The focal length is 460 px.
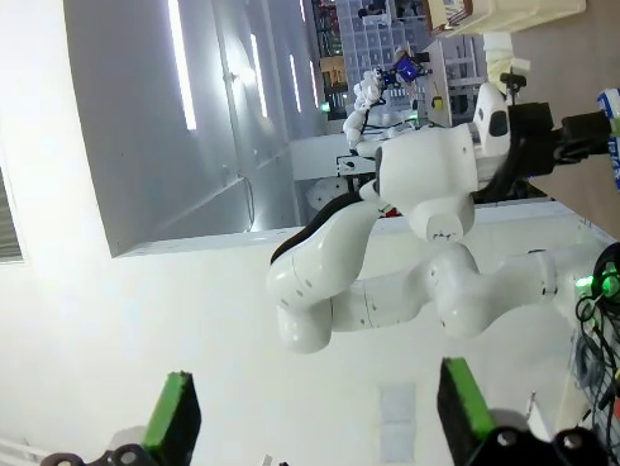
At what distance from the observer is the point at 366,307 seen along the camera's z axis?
36.51 inches

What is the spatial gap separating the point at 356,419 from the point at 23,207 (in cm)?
209.6

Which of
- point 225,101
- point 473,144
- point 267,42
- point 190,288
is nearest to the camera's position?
point 473,144

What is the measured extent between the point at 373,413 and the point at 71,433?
78.46 inches

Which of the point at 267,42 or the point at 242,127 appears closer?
the point at 242,127

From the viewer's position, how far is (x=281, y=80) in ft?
17.318

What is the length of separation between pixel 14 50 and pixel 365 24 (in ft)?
16.074

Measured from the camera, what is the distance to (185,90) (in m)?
3.138

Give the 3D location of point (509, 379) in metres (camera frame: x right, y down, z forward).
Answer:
(0.945, 0.687, 1.953)

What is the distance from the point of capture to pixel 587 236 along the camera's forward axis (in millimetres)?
875

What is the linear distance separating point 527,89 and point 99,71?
6.976 feet

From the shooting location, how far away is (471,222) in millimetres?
568

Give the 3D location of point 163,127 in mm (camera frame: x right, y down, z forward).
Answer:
(-946, -688, 2826)

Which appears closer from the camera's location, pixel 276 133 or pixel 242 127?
pixel 242 127

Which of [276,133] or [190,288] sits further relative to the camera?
[276,133]

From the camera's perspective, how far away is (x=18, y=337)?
95.06 inches

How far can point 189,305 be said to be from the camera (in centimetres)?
213.7

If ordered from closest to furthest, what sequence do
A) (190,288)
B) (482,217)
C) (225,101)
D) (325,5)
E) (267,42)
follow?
(482,217) → (190,288) → (225,101) → (267,42) → (325,5)

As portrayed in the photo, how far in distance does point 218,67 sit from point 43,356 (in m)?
2.655

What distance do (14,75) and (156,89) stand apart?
3.182 feet

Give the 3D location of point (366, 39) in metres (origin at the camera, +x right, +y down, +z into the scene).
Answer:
(0.793, -2.647, 5.904)

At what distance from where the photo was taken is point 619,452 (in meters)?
0.690

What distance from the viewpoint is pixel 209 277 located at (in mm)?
2082
